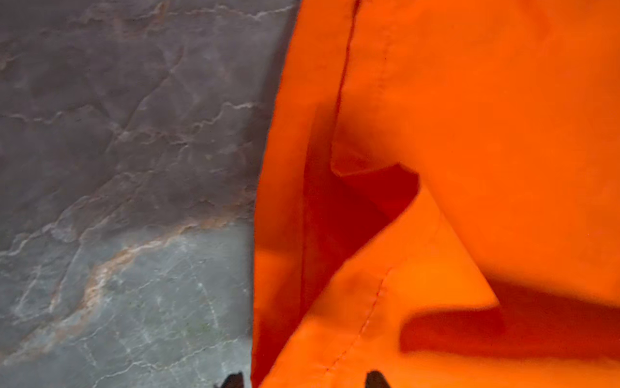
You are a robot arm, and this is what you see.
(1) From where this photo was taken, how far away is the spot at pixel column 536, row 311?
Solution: 160 millimetres
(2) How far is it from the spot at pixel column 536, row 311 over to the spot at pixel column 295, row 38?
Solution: 167 millimetres
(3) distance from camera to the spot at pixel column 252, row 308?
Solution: 155 millimetres
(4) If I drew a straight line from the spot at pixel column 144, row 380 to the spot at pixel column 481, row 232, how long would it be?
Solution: 175 millimetres
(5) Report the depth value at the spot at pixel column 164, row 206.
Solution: 147 millimetres
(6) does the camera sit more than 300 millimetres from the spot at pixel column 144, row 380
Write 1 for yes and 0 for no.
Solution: 0
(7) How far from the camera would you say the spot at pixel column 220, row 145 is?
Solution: 150 millimetres
